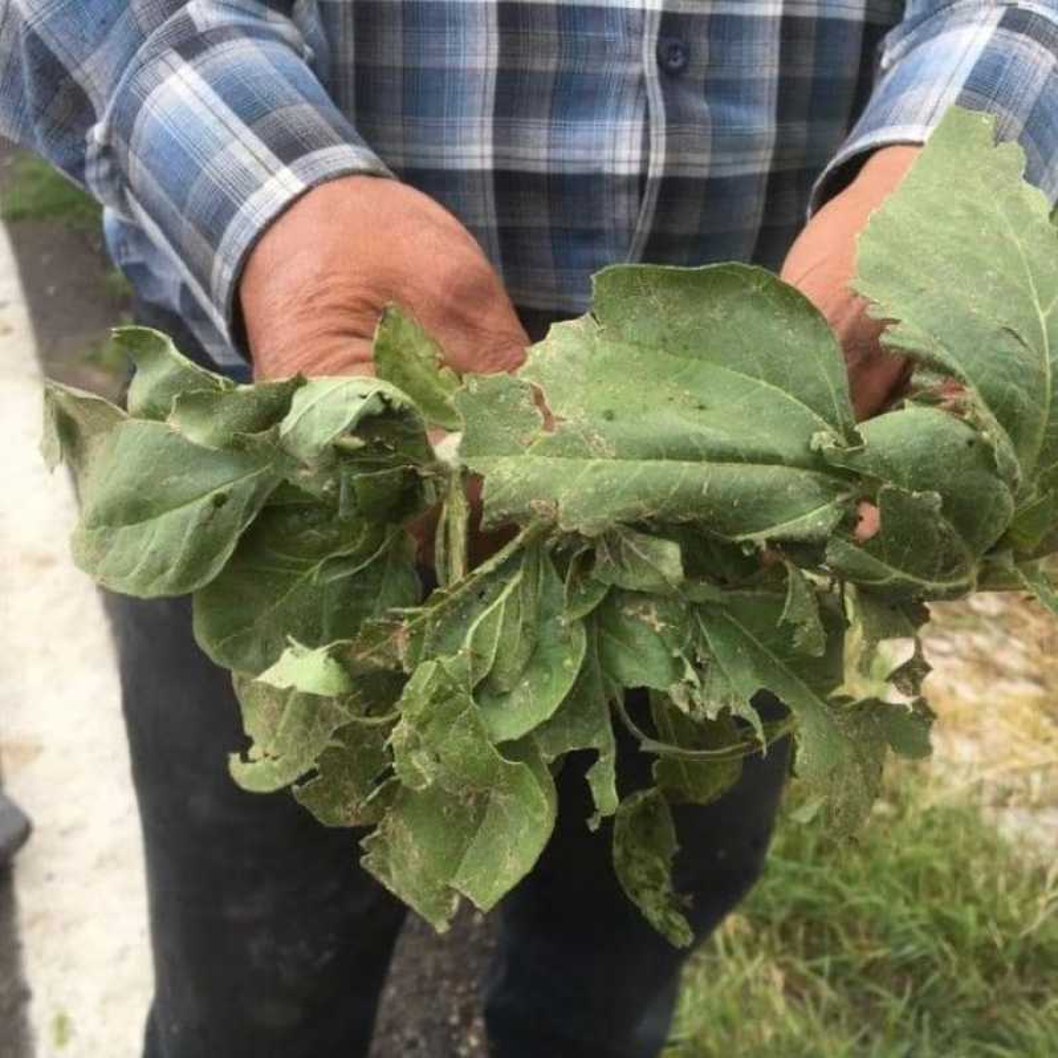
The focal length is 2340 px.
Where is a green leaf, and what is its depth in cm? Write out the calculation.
Position in the image: (687, 424)
Edge pixels: (460, 444), (846, 397)
Size in the image = √((846 - 460)² + (444 - 397)²) = 389 px
True size ≈ 14.0 cm
Depth = focal length × true size / size in the image = 2340 × 14.0 / 389 = 84.2 cm
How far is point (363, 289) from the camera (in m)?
0.991
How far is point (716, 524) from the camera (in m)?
0.845
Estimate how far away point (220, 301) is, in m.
1.053
